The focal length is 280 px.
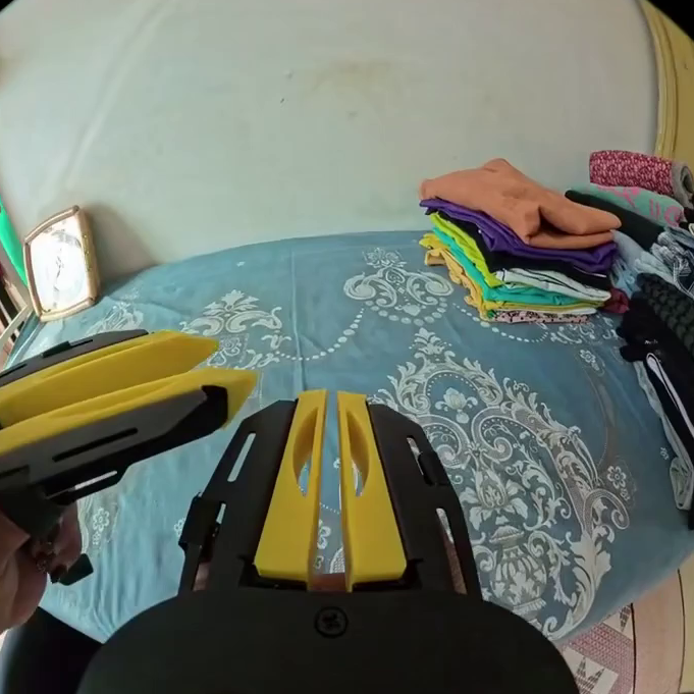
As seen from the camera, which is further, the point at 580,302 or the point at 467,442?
the point at 580,302

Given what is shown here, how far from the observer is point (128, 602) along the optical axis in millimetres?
186

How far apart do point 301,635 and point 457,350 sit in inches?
19.46

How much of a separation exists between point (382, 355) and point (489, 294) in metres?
0.237

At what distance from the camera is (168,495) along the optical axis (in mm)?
300

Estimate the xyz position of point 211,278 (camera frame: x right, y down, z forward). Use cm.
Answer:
(-36.6, -19.8, 72.8)

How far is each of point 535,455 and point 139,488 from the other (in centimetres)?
56.8

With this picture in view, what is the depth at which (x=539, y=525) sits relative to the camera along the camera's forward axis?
0.254 metres

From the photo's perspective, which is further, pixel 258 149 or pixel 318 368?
pixel 258 149

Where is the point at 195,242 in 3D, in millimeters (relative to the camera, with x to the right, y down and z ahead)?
(-489, -363, 842)

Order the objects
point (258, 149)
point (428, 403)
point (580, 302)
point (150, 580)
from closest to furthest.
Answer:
point (150, 580), point (428, 403), point (580, 302), point (258, 149)

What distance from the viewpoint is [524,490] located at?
29.1 cm

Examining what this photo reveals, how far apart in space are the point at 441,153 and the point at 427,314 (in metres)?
0.589

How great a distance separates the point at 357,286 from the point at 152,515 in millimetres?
579

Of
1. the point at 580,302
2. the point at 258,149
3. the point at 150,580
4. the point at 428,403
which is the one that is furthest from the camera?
the point at 258,149

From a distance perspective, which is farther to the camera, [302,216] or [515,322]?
[302,216]

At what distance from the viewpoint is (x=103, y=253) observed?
0.784 m

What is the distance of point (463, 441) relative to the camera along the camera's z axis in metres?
0.352

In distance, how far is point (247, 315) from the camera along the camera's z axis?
59.0 centimetres

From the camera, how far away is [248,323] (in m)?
0.568

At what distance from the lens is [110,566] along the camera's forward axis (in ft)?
0.710

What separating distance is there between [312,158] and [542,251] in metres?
0.650

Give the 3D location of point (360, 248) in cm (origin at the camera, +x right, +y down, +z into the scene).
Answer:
(3.8, -28.0, 79.4)
